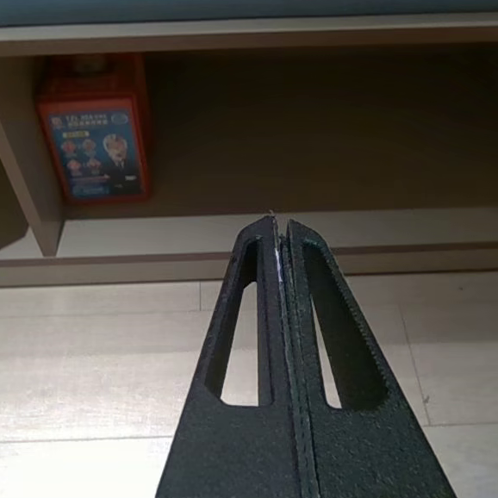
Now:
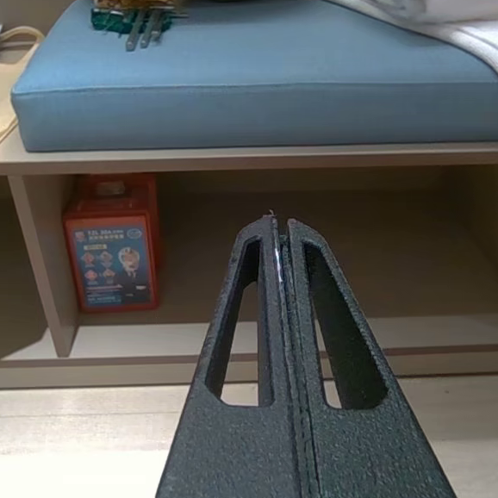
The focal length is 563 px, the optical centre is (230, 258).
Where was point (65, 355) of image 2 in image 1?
[51, 254]
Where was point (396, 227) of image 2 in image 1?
[418, 100]
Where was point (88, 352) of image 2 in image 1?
[76, 251]
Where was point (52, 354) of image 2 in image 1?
[38, 253]
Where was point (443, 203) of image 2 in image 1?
[472, 71]
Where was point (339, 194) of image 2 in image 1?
[355, 59]
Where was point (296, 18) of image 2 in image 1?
out of view
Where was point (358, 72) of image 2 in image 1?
out of view
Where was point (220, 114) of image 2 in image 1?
out of view
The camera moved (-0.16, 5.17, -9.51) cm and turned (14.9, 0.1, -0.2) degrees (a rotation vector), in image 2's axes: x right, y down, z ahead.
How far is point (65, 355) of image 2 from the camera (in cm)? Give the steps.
Same point in image 1: (51, 254)
Lens distortion: small
With the camera's turn undone = (51, 254) rotated by (-14.9, -0.1, 0.2) degrees = (44, 403)
Parallax in y = 403 - 355 = 48 px
Pixels from centre = 403 - 258 = 145 px
Depth = (focal length × move down - pixels from centre × move ahead) / parallax = (563 × 5.17 - 145 × (-9.51)) / 48 = (2910.71 - (-1378.95)) / 48 = 4289.66 / 48 = 89.4 cm
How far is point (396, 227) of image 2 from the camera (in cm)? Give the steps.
Same point in image 1: (418, 100)
Lens distortion: small
With the camera's turn undone = (418, 100) rotated by (-14.9, -0.1, 0.2) degrees = (410, 251)
Parallax in y = 251 - 227 = 24 px
Pixels from centre = 251 - 258 = -7 px
Depth = (focal length × move down - pixels from centre × move ahead) / parallax = (563 × 5.17 - (-7) × (-9.51)) / 24 = (2910.71 - 66.57) / 24 = 2844.14 / 24 = 118.5 cm
